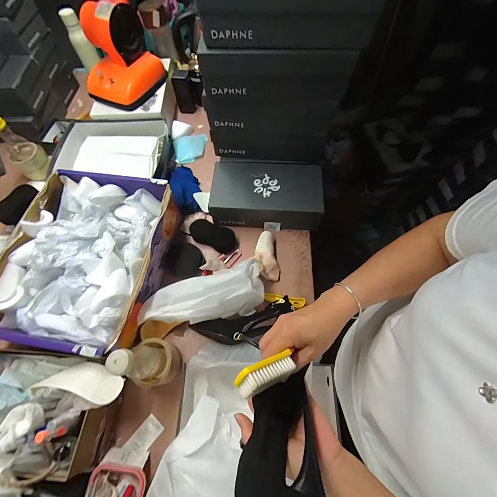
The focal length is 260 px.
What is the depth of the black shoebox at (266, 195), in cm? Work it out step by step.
Endpoints: (210, 191), (323, 198)
Actual size ≈ 32.0 cm
Size in the image = √((323 - 210)² + (198 - 191)²) = 113 px
Distance = focal length · actual size / size in the image = 260 · 32.0 / 113 = 73.6 cm
